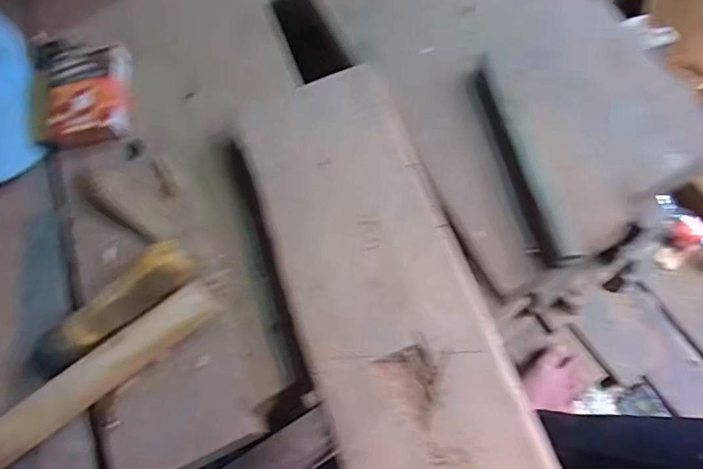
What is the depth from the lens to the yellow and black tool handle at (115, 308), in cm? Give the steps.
Edge pixels: (32, 359), (187, 252)
Real span parallel to the image plane: about 13.1 cm
Apparent span = sqrt((187 - 32)^2 + (359 - 252)^2) = 188 px
Focal length: about 500 px
Distance = focal length * real span / apparent span = 500 * 13.1 / 188 = 34.8 cm
